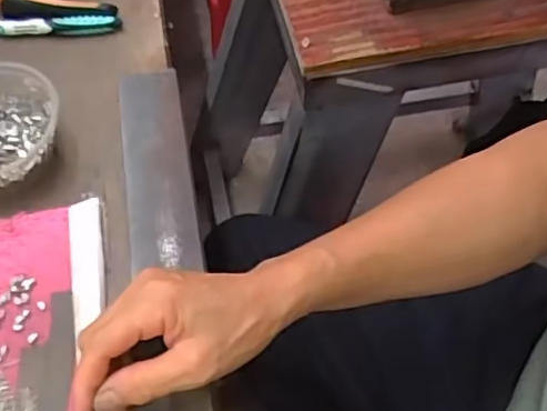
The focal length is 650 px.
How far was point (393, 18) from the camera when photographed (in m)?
0.607

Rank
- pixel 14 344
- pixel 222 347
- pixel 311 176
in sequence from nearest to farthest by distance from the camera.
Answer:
pixel 222 347, pixel 14 344, pixel 311 176

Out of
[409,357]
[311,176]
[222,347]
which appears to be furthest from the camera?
[311,176]

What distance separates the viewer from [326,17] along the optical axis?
613 mm

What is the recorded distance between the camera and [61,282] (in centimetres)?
42.8

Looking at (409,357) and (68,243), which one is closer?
(68,243)

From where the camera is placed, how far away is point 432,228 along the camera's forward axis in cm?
42.4

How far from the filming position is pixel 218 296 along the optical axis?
36.8cm

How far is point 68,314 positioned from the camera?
1.370 feet

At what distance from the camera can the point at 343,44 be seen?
1.951ft

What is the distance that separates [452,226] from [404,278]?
46 mm

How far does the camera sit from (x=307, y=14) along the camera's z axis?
61.5 cm

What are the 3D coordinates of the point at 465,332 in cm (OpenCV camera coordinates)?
(16.1, 10.6, 58.3)

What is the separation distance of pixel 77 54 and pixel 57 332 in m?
0.259

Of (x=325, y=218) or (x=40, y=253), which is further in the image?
(x=325, y=218)

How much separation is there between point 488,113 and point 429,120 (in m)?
0.135

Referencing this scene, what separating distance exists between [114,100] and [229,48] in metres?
0.454

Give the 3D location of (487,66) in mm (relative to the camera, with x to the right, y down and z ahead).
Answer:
(202, -134, 628)

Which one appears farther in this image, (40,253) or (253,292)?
(40,253)

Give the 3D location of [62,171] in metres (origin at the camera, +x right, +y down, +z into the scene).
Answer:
(-0.161, -0.026, 0.480)

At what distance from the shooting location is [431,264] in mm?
437

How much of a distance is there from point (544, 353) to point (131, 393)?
30.2 centimetres

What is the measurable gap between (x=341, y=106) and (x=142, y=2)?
216 millimetres
